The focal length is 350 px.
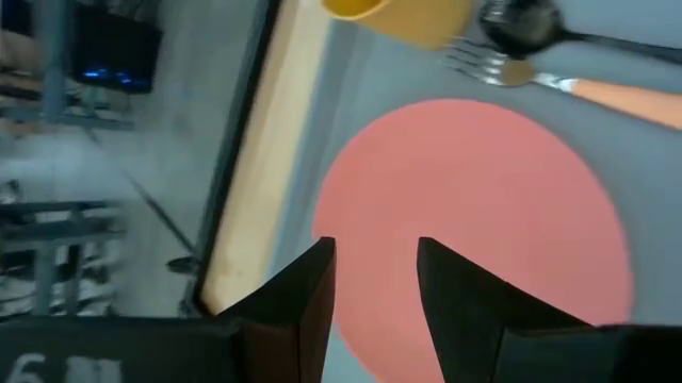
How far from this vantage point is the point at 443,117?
0.889 feet

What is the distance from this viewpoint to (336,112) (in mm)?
358

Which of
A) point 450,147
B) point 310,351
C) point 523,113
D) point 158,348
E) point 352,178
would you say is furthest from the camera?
point 352,178

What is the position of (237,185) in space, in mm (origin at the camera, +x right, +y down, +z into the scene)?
(-150, -13, 484)

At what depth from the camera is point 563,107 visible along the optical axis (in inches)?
9.08

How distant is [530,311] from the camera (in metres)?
0.06

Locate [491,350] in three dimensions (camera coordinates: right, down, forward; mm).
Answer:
(26, 28, 61)

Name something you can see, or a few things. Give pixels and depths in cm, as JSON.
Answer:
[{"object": "fork", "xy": [581, 87], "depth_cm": 22.0}, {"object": "dark spoon", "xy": [528, 27], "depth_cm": 23.5}, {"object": "coral plate", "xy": [469, 214], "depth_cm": 27.2}]

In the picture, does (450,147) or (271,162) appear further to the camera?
(271,162)

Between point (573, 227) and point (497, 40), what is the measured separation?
14.3 centimetres

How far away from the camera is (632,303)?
0.688 ft

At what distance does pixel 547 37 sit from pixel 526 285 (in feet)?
0.57

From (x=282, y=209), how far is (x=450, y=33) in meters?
0.26

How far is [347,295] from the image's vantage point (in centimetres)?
34.1

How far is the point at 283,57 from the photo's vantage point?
406 mm

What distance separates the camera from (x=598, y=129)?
0.717ft

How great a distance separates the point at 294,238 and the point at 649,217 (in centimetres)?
31.5

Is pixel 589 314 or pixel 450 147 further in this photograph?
pixel 450 147
